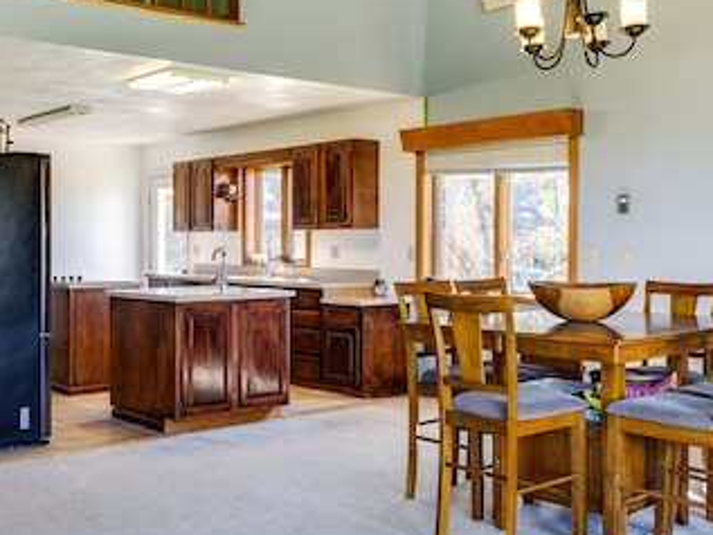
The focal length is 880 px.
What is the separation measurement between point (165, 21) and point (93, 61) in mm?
523

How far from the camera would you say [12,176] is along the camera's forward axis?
492 cm

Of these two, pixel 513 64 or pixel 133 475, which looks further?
pixel 513 64

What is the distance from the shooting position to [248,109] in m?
7.51

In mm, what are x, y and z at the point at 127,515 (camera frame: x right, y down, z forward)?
(-1018, 1094, 3863)

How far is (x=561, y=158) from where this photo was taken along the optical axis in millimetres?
6110

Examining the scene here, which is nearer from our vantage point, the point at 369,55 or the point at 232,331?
the point at 232,331

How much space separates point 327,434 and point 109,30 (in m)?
2.83

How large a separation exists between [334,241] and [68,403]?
276cm

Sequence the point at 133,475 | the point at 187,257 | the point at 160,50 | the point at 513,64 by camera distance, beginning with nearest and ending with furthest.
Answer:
the point at 133,475
the point at 160,50
the point at 513,64
the point at 187,257

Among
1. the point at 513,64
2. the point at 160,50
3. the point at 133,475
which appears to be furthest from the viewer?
the point at 513,64

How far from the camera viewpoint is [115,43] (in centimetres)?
515

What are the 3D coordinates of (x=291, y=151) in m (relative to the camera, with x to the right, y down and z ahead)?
(-0.61, -1.08, 8.06)

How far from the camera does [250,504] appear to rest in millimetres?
4067

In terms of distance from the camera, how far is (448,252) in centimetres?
713

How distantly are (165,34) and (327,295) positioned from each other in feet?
8.66

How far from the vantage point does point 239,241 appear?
29.4 ft

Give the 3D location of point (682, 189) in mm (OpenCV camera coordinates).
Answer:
(1972, -481, 5504)

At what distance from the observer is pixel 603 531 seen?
3.47 metres

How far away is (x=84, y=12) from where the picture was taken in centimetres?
499

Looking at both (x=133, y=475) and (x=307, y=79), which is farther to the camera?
(x=307, y=79)

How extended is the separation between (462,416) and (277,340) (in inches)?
101

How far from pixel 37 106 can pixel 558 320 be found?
5069 millimetres
